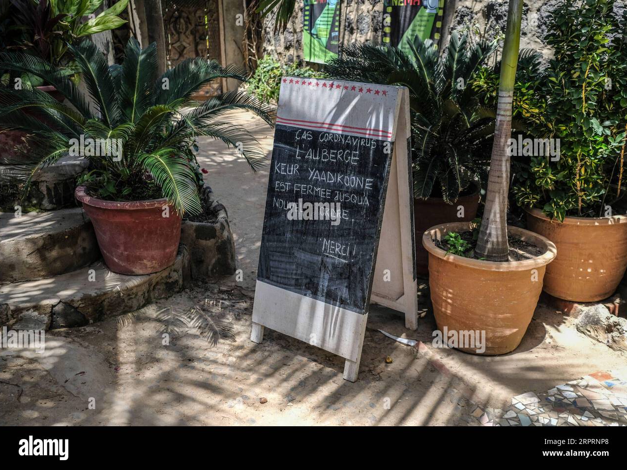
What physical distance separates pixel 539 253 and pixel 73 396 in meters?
2.81

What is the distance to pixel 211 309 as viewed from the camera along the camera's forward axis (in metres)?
3.85

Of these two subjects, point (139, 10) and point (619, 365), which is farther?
point (139, 10)

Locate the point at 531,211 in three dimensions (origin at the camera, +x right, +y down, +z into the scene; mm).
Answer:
(1516, -162, 3816)

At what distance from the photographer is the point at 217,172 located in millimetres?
6762

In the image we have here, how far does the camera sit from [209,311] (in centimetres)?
382

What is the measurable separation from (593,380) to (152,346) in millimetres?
2608

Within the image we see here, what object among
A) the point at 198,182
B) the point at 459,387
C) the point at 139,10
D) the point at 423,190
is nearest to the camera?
the point at 459,387

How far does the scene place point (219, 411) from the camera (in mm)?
2809

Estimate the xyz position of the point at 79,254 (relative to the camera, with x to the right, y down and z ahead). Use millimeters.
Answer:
(-1610, 137, 3782)

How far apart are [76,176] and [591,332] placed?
12.4 feet

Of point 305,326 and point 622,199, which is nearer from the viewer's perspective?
point 305,326

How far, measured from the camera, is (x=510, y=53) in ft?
9.87

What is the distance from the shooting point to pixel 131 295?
361 centimetres

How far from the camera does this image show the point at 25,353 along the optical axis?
311 cm

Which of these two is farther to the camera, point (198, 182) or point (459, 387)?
point (198, 182)

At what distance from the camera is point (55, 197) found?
4044 mm

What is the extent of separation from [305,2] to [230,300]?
655cm

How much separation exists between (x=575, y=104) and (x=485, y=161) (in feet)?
2.65

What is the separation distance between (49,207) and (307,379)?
2.34 metres

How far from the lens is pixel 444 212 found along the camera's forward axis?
4132mm

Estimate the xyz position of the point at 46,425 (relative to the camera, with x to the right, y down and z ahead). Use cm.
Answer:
(-125, 89, 259)

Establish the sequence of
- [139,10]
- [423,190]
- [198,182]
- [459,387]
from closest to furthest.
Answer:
[459,387] < [423,190] < [198,182] < [139,10]
